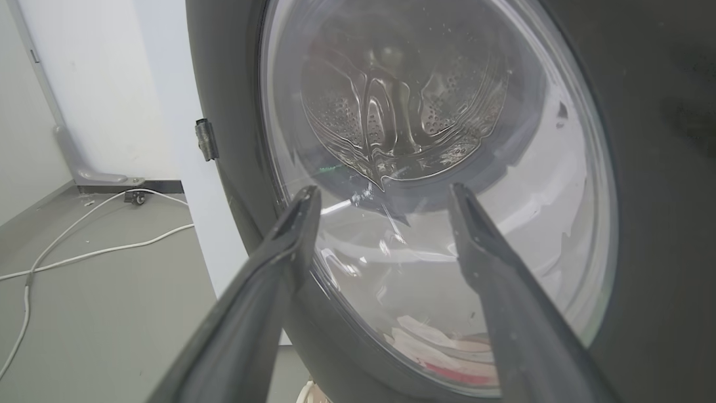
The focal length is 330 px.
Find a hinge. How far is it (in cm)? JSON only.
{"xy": [205, 143], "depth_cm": 37.0}
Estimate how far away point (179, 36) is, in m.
0.340
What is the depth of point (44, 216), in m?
0.967
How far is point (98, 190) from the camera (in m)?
1.067
